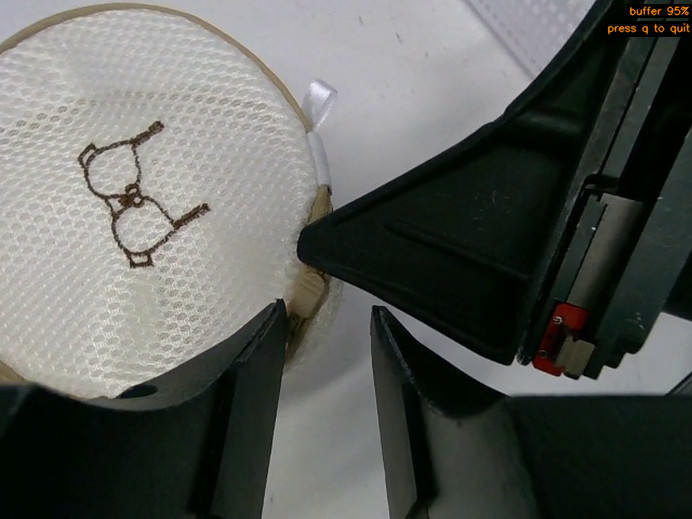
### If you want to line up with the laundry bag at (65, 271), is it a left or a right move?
Left.

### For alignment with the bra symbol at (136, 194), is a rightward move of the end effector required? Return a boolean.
False

